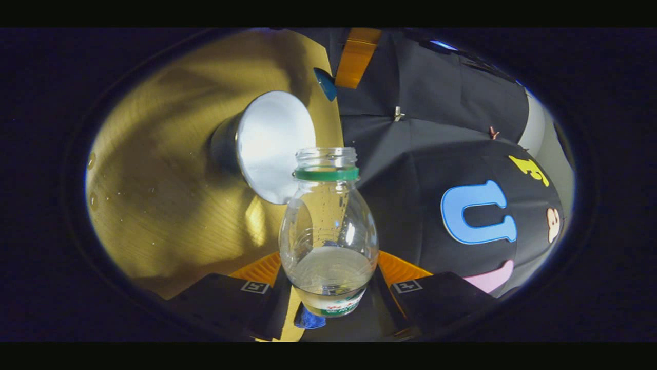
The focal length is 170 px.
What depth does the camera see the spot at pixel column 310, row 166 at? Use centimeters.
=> 8.5 cm.
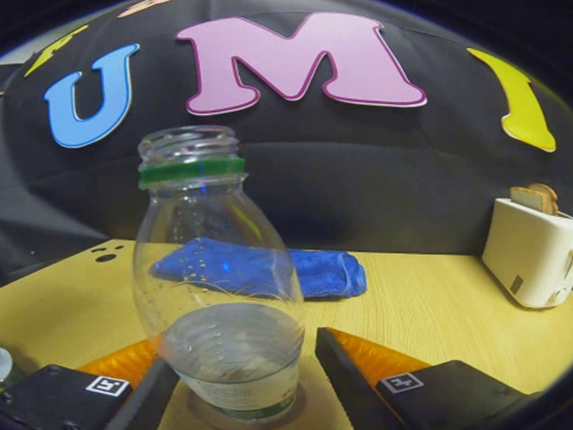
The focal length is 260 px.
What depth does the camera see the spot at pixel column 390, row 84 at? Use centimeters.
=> 29.5 cm.
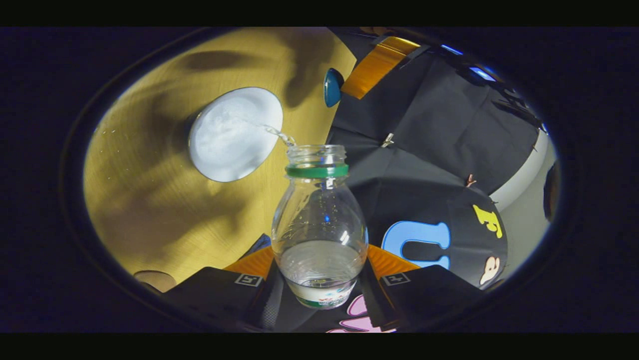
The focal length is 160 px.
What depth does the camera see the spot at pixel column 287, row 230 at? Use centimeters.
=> 9.3 cm.
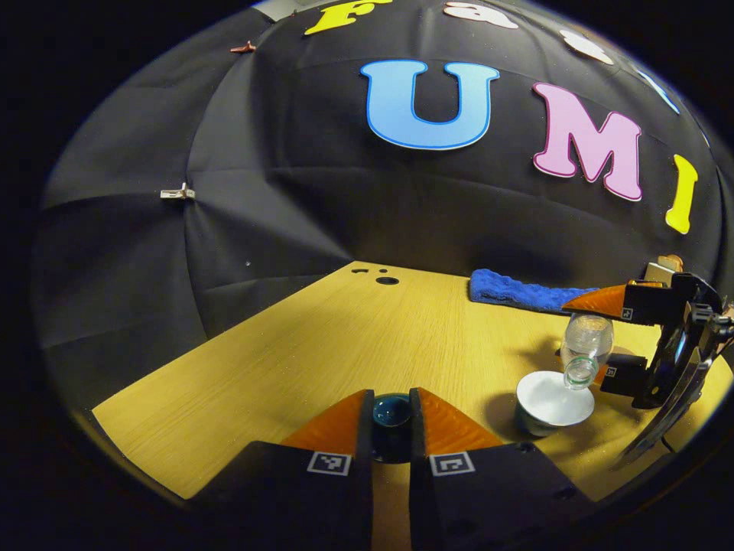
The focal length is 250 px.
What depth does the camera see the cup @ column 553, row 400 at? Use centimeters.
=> 13.9 cm.
